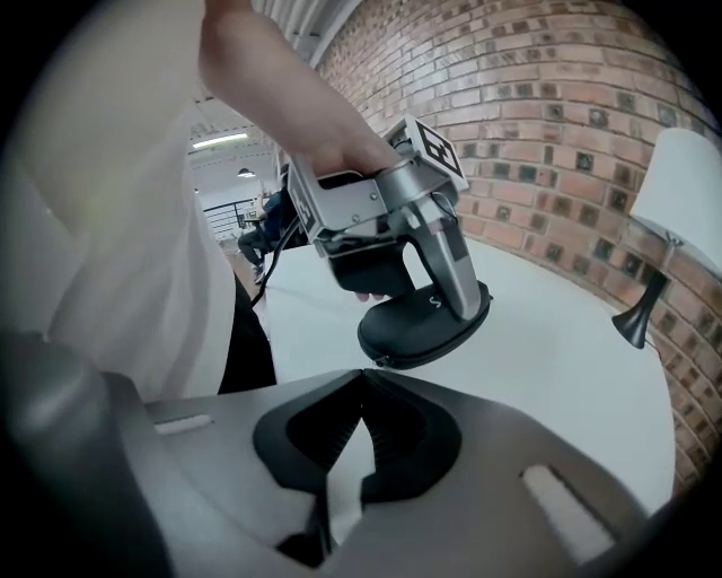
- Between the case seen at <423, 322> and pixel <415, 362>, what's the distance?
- 3.3cm
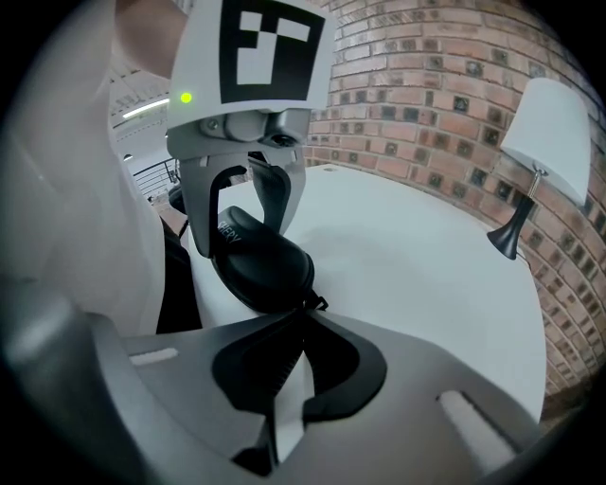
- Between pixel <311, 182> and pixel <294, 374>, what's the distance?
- 43.0cm
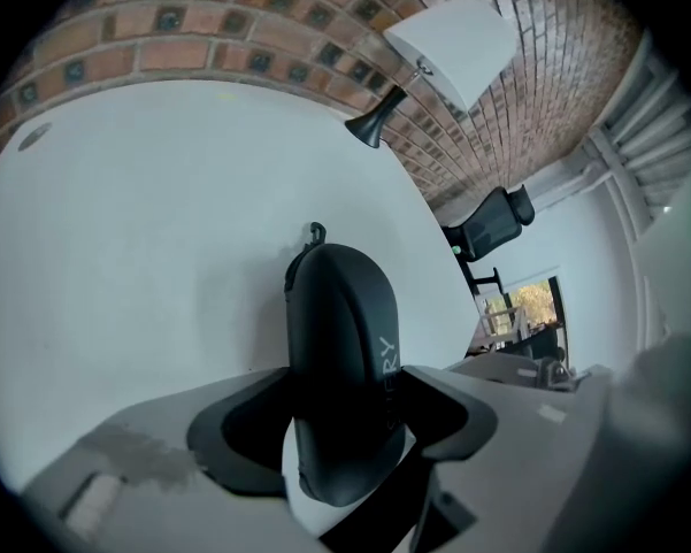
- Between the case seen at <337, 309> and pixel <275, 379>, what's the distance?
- 5.4cm
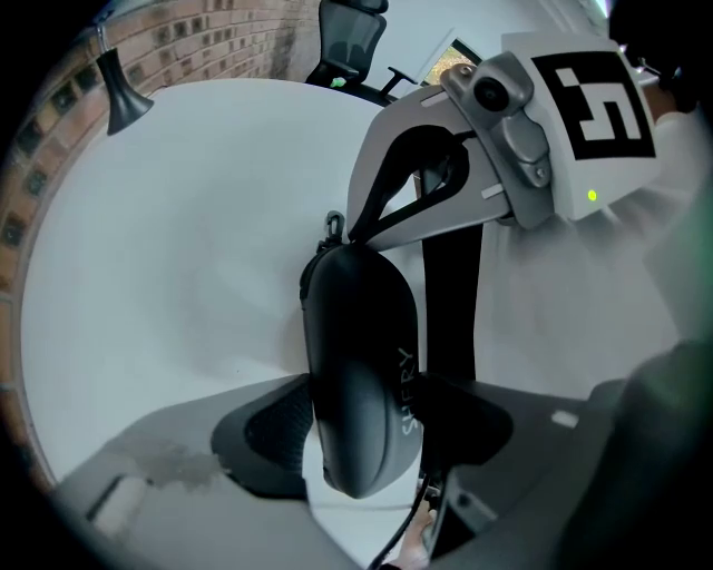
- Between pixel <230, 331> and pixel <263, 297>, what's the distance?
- 3.7cm
